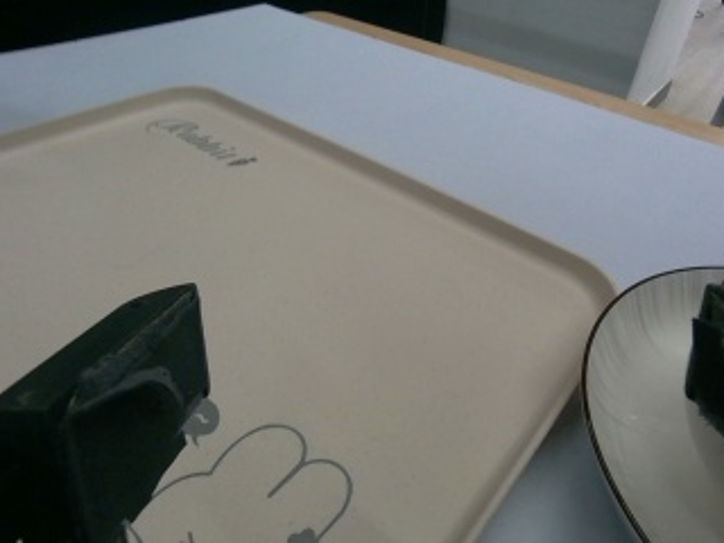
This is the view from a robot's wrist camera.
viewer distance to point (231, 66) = 479 millimeters
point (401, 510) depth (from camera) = 162 millimeters
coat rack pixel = can't see any coat rack
